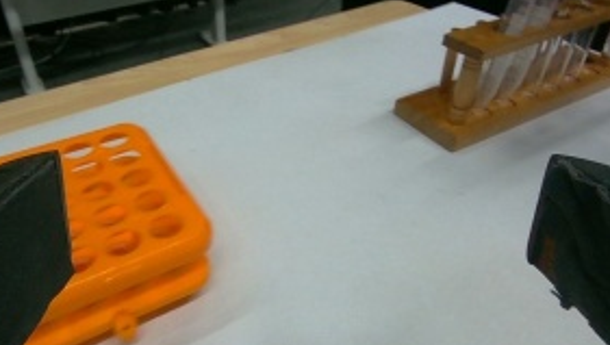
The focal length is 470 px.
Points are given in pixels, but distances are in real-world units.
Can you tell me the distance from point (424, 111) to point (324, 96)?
0.305ft

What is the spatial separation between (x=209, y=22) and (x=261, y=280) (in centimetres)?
205.6

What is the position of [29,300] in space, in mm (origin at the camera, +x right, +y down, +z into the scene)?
(-45, 21, 73)

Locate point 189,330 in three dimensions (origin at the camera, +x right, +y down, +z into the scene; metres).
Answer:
(-0.060, 0.082, 0.242)

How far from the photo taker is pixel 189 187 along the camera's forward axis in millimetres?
329

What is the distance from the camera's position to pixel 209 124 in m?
0.39

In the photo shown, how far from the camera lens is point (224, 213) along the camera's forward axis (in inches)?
12.27

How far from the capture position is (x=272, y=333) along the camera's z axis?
0.806 ft

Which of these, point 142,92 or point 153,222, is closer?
point 153,222

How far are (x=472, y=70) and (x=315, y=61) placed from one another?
0.18 meters

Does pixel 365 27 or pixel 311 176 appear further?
pixel 365 27

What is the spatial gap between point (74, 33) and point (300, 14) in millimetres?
1066

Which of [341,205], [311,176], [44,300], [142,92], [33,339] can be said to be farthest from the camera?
[142,92]

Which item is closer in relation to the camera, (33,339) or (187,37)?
(33,339)

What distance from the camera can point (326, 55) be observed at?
1.676 feet

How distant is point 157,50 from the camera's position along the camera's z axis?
1.89 meters

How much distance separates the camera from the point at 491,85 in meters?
0.38

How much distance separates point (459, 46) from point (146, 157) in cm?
22.9

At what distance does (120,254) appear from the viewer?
8.67 inches

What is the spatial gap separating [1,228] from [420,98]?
383 mm

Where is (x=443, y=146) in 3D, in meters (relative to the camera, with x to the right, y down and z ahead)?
(0.108, -0.021, 0.386)

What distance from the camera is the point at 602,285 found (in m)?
0.08

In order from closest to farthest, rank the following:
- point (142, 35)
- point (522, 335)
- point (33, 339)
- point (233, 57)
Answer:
point (33, 339) → point (522, 335) → point (233, 57) → point (142, 35)
